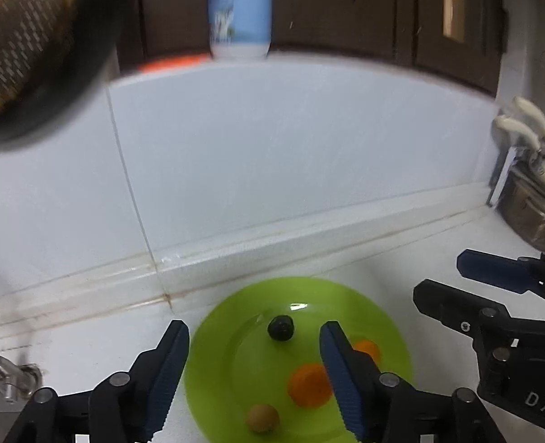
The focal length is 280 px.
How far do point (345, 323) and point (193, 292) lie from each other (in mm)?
180

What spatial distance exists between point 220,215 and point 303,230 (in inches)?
4.26

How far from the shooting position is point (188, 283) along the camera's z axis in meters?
0.311

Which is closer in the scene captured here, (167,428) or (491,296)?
(167,428)

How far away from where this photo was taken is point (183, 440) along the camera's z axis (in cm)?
17.5

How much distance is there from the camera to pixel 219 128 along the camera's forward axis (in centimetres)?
24.2

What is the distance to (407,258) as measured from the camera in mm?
373

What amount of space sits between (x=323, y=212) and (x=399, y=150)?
0.465ft

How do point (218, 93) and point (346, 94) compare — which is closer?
point (218, 93)

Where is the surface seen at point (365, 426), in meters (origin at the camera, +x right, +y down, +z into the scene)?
(0.027, 0.055, 0.058)

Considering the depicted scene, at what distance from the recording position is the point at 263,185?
0.297 meters

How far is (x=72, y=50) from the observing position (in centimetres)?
12.5

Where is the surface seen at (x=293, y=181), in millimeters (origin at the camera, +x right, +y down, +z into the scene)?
(24, -45, 309)

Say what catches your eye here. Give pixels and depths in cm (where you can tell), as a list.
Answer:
- dark round fruit (280,327): 25.2 cm
- blue bottle (240,3)
- lime green plate (221,382): 21.6 cm
- orange fruit (308,386): 19.3 cm
- small brown fruit (262,417): 17.8 cm
- faucet (5,366)

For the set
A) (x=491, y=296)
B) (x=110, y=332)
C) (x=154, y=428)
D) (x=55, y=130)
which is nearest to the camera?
(x=154, y=428)

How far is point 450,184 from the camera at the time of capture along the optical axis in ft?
1.461

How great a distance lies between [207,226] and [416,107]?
1.013 feet

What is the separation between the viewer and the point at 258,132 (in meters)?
0.261
